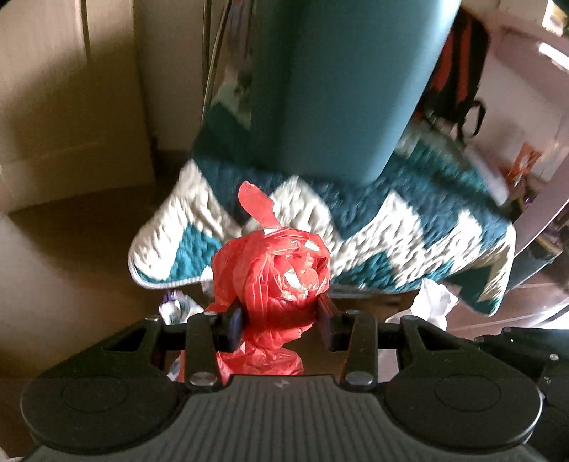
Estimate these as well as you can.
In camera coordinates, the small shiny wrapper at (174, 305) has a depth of 0.58 meters.
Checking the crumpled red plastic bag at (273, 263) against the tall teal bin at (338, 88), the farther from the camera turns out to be the tall teal bin.
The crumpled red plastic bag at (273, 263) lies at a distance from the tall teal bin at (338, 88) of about 0.21 meters.
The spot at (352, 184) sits 0.35 meters from the camera.
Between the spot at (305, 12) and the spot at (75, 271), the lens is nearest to the spot at (305, 12).
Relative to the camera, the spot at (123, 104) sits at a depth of 0.58 meters.
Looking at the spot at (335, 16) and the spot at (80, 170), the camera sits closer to the spot at (335, 16).
